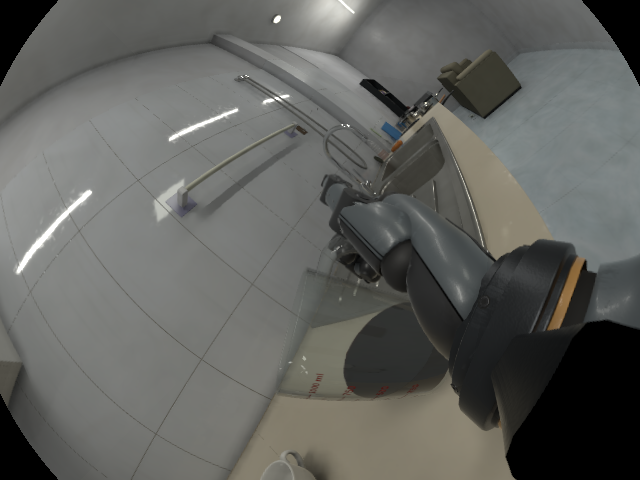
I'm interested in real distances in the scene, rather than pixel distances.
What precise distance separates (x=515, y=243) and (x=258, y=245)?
0.619m

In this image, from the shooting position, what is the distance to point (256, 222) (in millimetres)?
662

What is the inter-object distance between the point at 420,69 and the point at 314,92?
367.1 cm

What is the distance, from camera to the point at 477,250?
0.205ft

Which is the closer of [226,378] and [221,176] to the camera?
[226,378]

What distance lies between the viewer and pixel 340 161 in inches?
43.64

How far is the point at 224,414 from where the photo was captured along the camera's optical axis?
357mm

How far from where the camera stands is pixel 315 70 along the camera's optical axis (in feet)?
6.233

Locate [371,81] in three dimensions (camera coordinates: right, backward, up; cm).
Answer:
(93.5, -306.4, 287.7)

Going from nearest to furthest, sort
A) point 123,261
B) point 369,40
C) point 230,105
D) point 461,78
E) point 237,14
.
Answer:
1. point 123,261
2. point 230,105
3. point 237,14
4. point 461,78
5. point 369,40

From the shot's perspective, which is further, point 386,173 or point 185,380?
point 386,173

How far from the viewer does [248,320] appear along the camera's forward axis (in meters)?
0.512

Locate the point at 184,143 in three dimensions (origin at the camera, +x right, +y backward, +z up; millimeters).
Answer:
(-507, -633, 361)

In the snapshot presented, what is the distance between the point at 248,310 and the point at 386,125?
2.245 metres

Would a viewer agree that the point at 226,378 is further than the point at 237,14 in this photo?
No

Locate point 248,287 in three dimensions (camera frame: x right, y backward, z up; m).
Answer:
(-0.196, -0.555, -0.130)

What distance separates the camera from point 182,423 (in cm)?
29.0

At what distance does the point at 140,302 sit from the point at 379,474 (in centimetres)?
56.9

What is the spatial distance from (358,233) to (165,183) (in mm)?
691

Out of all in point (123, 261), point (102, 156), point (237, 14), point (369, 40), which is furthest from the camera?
point (369, 40)

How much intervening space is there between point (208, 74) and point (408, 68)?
4.208 meters

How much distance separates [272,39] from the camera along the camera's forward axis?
68.18 inches

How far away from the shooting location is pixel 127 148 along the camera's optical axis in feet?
1.601
